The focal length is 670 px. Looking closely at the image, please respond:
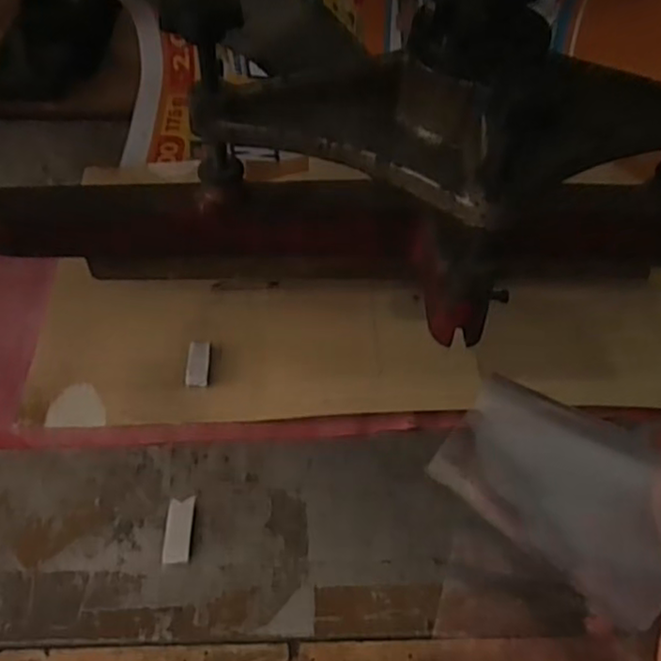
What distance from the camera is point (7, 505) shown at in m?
0.330

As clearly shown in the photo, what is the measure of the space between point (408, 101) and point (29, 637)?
291 millimetres

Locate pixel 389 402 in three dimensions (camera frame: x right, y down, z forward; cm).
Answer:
(3.3, 4.0, 37.5)

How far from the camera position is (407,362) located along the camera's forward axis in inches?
15.40

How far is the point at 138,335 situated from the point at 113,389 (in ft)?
0.125

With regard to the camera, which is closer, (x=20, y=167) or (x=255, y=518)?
(x=255, y=518)

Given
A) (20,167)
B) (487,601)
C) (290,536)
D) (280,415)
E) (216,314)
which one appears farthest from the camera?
(20,167)

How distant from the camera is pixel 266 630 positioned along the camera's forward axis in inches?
11.64

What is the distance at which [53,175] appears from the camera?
508mm

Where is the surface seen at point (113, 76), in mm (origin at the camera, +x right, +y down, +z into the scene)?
(-188, -219, 579)

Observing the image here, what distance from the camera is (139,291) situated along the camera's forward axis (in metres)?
0.426

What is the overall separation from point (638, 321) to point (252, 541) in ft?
0.891

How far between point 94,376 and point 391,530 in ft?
0.614

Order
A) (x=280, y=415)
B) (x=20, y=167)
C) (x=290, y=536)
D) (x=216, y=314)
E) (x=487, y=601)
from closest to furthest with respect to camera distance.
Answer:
(x=487, y=601), (x=290, y=536), (x=280, y=415), (x=216, y=314), (x=20, y=167)

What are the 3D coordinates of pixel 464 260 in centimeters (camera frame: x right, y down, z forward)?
(6.1, -3.2, 30.6)

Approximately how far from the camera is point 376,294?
1.395 ft

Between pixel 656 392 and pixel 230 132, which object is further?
pixel 656 392

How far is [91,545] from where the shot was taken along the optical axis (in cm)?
31.9

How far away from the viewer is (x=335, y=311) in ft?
1.372

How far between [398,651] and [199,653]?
0.087 meters

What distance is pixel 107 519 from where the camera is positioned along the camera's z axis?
1.073 feet

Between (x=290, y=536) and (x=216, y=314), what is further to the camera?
(x=216, y=314)
